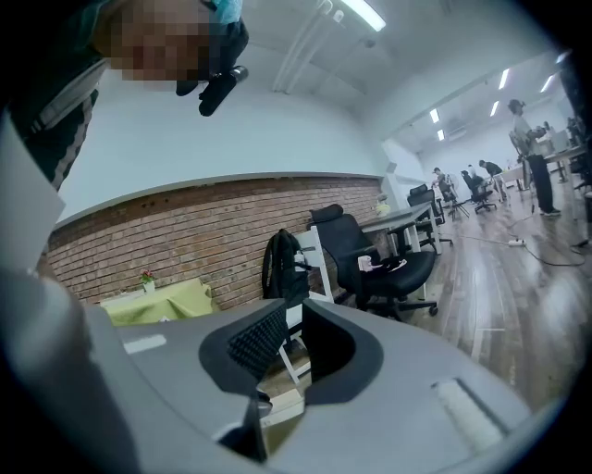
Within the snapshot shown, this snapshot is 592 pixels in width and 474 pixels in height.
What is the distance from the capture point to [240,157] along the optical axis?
1.02m

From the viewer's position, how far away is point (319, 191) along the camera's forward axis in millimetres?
1539

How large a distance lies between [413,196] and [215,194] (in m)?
3.04

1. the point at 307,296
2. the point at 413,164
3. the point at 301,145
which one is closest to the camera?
the point at 307,296

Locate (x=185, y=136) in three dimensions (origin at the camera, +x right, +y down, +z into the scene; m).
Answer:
(-0.904, -0.773, 0.812)

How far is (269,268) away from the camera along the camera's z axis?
999 mm

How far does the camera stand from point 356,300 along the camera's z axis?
28.97 inches

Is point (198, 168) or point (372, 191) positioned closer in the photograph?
point (198, 168)

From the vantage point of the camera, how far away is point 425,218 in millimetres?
1899

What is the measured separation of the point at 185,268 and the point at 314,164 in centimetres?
148.7

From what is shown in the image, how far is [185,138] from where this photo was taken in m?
0.81

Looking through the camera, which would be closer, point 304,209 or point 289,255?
point 289,255

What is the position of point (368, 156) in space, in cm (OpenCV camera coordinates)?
(122.6, -130.1, 209.0)

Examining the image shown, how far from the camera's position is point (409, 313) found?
2.660ft

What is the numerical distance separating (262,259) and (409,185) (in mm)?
4561

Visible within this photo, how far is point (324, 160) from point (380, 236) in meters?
1.40

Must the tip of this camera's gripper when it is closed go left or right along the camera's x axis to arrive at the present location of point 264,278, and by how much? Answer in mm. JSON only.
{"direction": "left", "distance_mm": 239}

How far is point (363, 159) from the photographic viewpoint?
1958mm

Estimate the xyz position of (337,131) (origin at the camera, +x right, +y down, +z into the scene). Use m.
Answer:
(0.591, -1.498, 1.782)

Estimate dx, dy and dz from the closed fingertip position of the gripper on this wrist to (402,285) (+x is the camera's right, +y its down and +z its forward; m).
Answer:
(0.491, 0.192, 0.424)

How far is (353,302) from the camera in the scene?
132.3 cm

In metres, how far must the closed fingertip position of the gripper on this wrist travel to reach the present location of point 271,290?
0.91

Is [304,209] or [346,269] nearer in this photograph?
[346,269]

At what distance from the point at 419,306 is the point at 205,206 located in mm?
1722

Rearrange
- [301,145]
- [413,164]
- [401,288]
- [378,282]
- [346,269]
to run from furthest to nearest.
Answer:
[413,164]
[301,145]
[346,269]
[378,282]
[401,288]

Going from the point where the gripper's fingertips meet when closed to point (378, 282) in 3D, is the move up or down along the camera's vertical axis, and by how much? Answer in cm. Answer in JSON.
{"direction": "down", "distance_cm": 20.9}

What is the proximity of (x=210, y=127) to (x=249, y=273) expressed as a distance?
128.9cm
